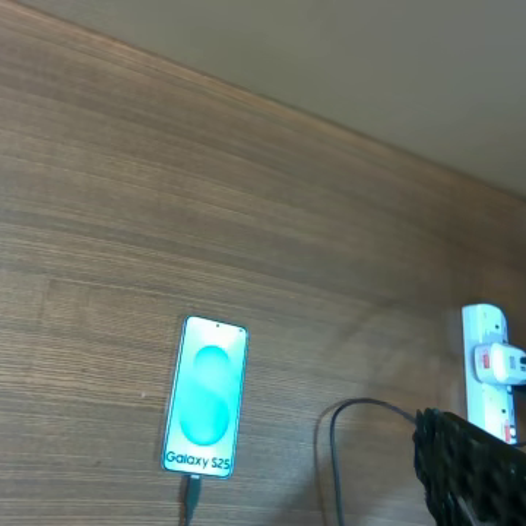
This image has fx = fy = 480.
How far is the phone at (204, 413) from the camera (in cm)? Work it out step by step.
True size ≈ 14.4 cm
Opposite edges: (196, 474), (216, 322)
Size in pixels = √((216 - 196)² + (474 - 322)²) = 153 px
Depth = focal length · true size / size in pixels = 480 · 14.4 / 153 = 45.2 cm
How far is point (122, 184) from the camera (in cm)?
49.0
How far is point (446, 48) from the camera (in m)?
0.50
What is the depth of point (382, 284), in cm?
59.8
